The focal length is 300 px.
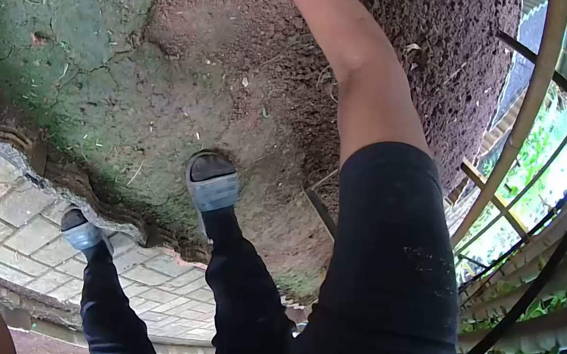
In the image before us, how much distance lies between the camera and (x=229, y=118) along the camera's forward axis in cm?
57.6

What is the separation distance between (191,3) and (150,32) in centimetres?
8.3

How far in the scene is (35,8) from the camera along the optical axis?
0.818 ft

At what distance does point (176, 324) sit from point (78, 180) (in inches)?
58.00

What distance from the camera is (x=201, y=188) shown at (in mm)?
600

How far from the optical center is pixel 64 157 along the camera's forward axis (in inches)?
17.49

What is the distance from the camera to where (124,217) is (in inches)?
21.75

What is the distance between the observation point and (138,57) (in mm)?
396

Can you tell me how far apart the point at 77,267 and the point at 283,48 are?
912 millimetres

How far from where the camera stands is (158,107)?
46.1cm

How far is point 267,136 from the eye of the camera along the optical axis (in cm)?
67.2

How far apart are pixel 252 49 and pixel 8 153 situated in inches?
18.01

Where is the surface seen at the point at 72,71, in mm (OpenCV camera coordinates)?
(-309, -155, 349)

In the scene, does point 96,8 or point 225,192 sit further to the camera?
point 225,192

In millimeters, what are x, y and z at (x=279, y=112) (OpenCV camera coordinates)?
(-6, -142, 662)

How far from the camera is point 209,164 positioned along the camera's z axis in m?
0.579

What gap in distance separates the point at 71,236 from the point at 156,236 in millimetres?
249

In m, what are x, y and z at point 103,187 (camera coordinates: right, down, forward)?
(-0.354, 0.031, 0.528)

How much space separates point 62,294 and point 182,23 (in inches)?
43.68
